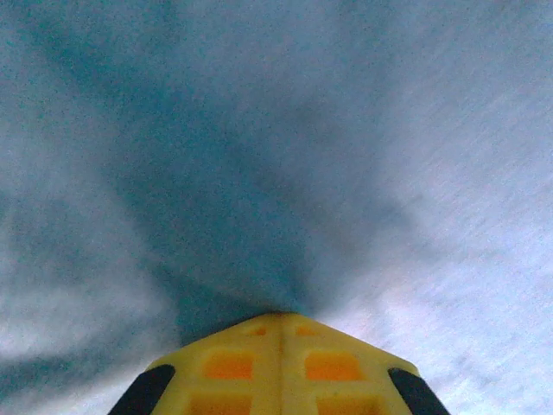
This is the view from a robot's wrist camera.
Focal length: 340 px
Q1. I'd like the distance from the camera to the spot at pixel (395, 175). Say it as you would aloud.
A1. Eight centimetres.

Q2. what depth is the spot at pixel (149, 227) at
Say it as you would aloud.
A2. Seven centimetres.

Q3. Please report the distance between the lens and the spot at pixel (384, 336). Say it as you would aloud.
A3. Eleven centimetres.

